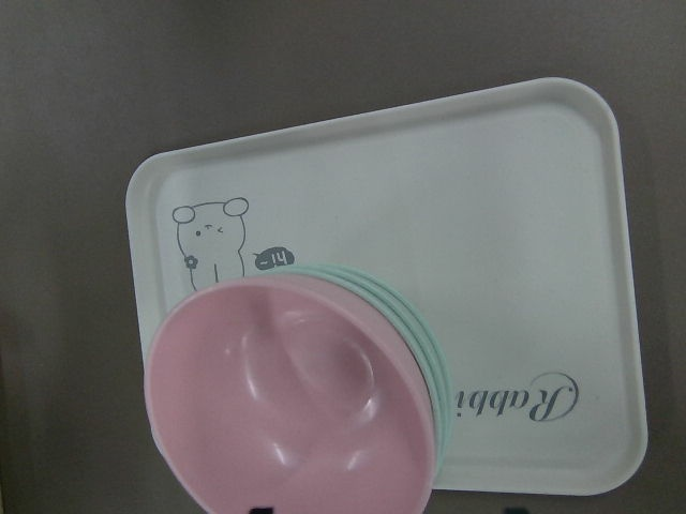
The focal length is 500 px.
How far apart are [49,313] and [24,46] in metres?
0.206

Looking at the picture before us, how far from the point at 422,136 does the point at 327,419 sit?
0.175m

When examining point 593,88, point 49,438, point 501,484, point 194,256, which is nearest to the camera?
point 593,88

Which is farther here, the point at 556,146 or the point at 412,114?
the point at 412,114

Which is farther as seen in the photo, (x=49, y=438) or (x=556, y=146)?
(x=49, y=438)

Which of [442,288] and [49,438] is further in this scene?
[49,438]

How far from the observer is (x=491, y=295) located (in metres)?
0.280

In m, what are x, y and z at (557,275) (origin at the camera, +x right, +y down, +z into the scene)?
(0.116, 0.011, 0.269)

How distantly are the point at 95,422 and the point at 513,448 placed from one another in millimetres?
300

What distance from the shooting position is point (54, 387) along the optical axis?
0.386 meters

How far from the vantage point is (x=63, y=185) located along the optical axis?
373mm

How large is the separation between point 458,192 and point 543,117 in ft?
0.195

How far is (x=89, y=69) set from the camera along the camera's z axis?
361 millimetres

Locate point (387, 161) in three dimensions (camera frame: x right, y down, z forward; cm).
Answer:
(2.6, -5.6, 29.5)

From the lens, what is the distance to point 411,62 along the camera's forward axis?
28.9cm

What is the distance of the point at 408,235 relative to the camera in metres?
0.293

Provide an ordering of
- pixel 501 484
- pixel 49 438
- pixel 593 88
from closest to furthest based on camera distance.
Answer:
pixel 593 88
pixel 501 484
pixel 49 438

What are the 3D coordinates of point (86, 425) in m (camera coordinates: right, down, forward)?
(-0.197, 0.130, 0.378)

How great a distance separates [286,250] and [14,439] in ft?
0.956

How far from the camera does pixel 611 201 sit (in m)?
0.258

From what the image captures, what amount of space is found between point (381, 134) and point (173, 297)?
0.597 feet

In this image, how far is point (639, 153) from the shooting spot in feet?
0.838

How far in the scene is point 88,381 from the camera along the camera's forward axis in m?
0.375
